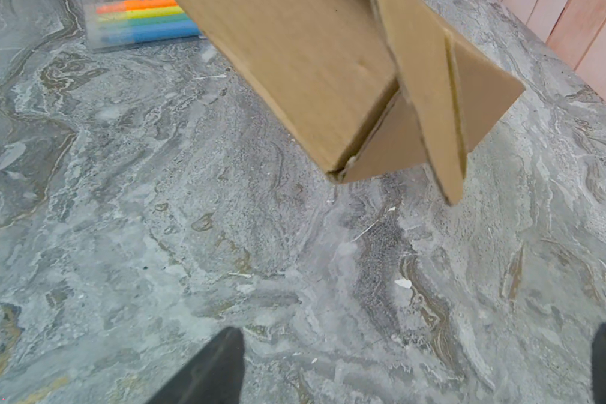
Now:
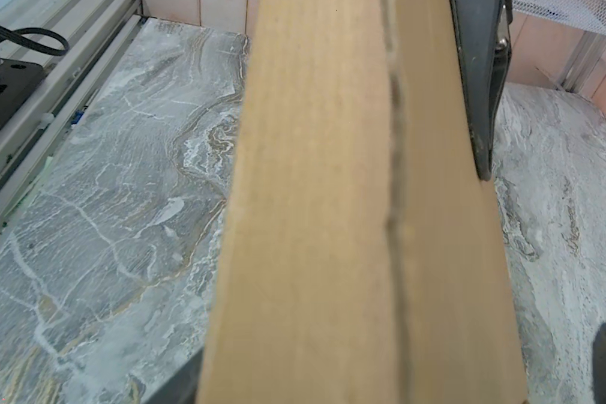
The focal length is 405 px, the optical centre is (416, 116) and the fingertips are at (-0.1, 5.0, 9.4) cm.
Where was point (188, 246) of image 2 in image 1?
[39, 183]
